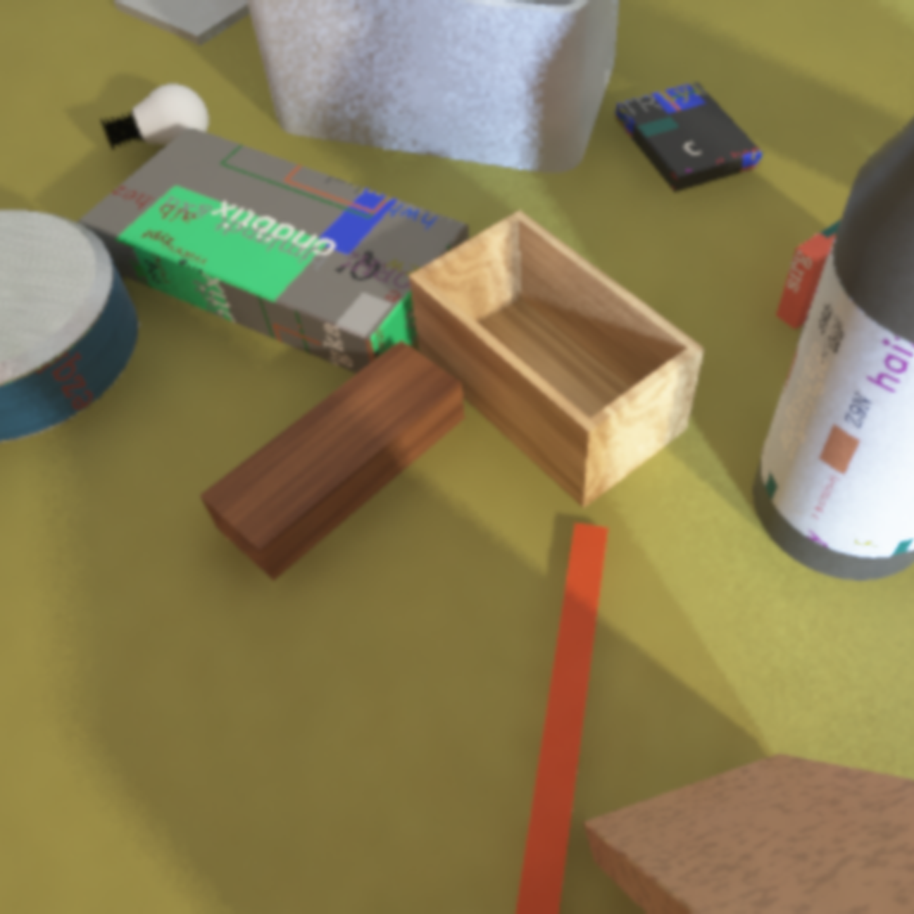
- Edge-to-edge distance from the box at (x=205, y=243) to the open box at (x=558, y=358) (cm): 0.6
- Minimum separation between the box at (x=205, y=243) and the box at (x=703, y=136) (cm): 9.4
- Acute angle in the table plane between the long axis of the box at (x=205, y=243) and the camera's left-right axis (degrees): 30
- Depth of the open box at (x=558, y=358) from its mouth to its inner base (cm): 3.7
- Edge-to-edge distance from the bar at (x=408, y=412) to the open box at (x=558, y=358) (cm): 0.5
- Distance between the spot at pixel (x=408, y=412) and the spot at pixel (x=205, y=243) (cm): 10.8
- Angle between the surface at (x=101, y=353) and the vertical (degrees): 0
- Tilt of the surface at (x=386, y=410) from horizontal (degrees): 0
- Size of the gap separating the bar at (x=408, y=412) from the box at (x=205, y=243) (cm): 0.4
